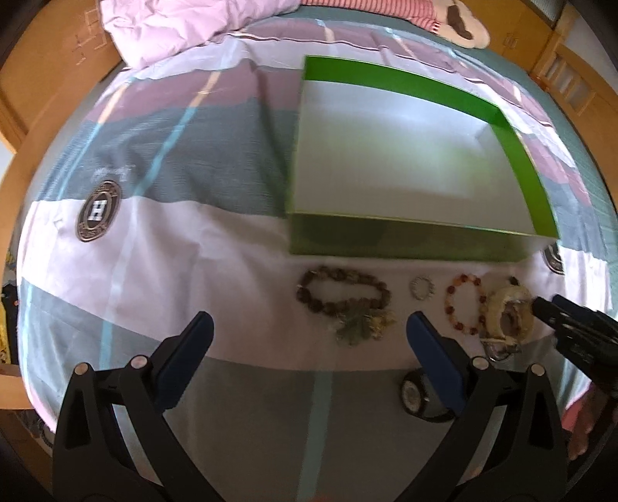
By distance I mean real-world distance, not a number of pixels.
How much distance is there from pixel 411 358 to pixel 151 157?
34.4 cm

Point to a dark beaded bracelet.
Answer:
(343, 293)

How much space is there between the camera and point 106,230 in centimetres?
19.0

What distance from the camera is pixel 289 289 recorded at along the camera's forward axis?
184 millimetres

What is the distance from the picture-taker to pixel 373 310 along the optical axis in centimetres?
17.4

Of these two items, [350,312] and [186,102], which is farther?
[186,102]

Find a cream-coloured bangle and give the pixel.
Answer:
[510, 312]

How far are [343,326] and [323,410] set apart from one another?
7.1cm

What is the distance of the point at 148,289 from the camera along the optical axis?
0.17 metres

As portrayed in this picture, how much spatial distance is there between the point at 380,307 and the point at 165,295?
18.1 cm

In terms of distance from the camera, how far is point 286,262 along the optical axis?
19.1cm

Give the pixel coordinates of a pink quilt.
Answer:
[186,27]

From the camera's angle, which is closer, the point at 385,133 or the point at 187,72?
the point at 385,133

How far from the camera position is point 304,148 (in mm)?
236

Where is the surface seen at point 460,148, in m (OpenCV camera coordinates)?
(0.209, -0.135, 0.260)

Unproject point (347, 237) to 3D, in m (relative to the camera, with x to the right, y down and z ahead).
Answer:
(0.026, -0.006, 0.158)

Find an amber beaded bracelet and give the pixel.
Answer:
(463, 304)

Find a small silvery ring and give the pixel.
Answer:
[421,287]

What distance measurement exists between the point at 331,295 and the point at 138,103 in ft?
1.40

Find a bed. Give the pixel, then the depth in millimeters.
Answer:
(193, 247), 192 millimeters

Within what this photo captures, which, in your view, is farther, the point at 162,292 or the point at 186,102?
the point at 186,102

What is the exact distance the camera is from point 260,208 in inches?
8.18

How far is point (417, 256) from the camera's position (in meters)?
0.19
